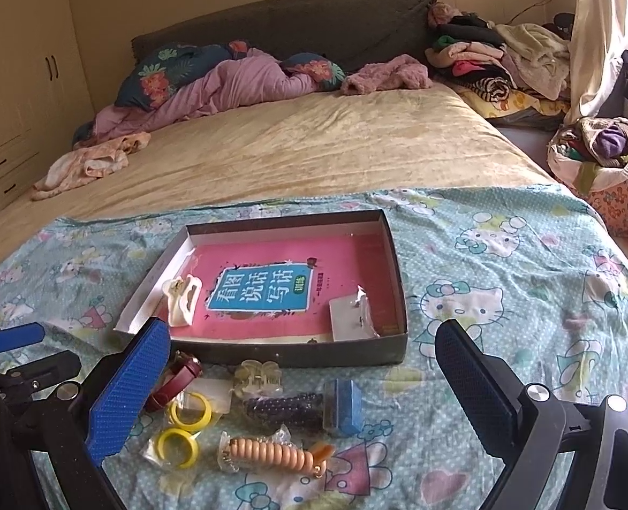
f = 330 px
Q1. What's the depth to the spot at (308,341)? [inches]
A1. About 12.5 inches.

Q2. The spot at (195,268) is how far from the camera? [inches]
A2. The spot at (195,268) sits about 17.5 inches away.

Q3. I need to know which of the spot at (309,327) and the spot at (111,45) is farther from the camera.
A3. Farther: the spot at (111,45)

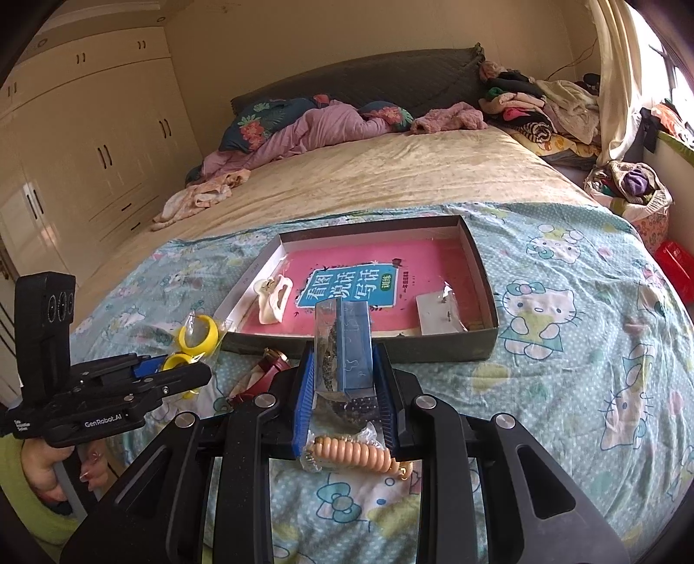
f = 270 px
Q4. What's the depth to the spot at (139,142)? [inches]
A4. About 64.6 inches.

Q5. The spot at (485,201) is how far from the camera? [inches]
A5. The spot at (485,201) sits about 18.2 inches away.

Q6. I need to know which of the spot at (472,397) and the spot at (172,142) is farther from the camera.
A6. Farther: the spot at (172,142)

